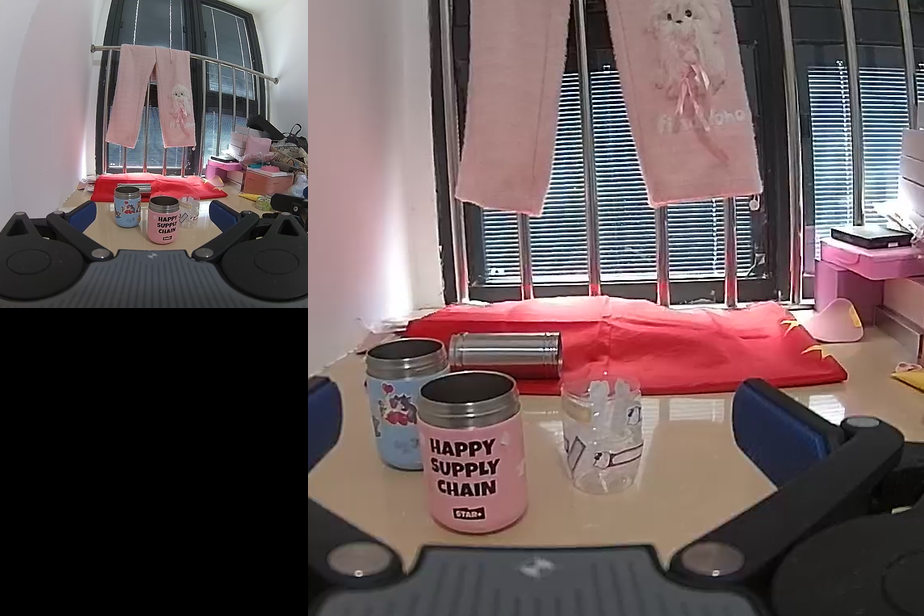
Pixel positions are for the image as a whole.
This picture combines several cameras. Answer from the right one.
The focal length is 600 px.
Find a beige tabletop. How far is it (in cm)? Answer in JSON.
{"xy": [700, 466], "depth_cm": 52.0}
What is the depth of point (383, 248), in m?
1.143
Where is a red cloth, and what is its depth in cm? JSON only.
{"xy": [667, 346], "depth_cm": 84.5}
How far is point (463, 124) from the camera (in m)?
1.166
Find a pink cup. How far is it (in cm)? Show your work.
Pixel: (474, 464)
Edge pixels: (422, 458), (525, 448)
Size in the image = sqrt((525 - 422)**2 + (458 - 448)**2) = 103 px
Physical size ~ 7.7 cm
Distance from the camera = focal length * physical size / size in the image = 600 * 7.7 / 103 = 44.9 cm
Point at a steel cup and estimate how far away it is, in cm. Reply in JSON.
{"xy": [508, 356], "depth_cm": 78.7}
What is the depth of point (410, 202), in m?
1.257
